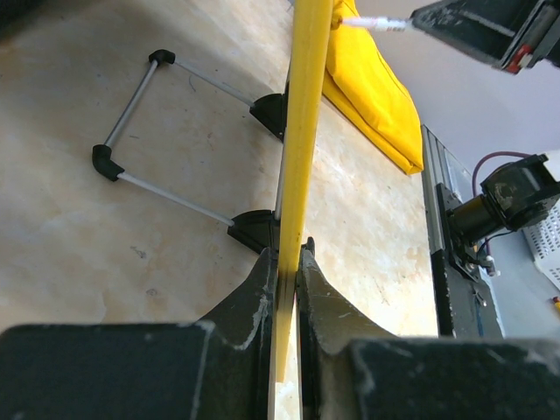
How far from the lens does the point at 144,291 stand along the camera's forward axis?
0.22 meters

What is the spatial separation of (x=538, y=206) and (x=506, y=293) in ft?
0.62

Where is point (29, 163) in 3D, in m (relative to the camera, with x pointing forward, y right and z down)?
(0.210, -0.139, -0.026)

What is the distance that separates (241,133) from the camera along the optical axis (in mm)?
359

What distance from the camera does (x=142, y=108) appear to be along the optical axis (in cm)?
29.0

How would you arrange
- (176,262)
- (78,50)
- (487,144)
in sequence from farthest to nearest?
(487,144) → (78,50) → (176,262)

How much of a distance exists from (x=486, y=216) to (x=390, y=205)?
0.549 ft

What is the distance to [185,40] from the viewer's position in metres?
0.38

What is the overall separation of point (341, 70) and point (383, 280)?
0.945 ft

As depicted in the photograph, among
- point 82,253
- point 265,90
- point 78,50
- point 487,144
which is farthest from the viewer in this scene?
point 487,144

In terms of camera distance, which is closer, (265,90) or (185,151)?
(185,151)

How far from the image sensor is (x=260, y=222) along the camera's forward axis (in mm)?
284

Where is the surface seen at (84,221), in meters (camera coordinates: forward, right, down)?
(0.214, -0.110, 0.007)

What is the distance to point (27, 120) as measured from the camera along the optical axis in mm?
222

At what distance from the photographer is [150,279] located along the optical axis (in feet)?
0.73

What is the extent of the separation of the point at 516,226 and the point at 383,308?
297 millimetres

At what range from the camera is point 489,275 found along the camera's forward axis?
593 millimetres

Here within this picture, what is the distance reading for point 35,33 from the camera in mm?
259

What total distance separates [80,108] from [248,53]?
10.06 inches

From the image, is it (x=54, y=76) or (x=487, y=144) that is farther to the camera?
(x=487, y=144)

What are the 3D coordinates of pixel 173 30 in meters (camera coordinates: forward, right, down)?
(0.374, -0.105, -0.178)

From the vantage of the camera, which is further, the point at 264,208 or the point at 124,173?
the point at 264,208

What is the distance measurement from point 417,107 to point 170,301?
2.409 ft
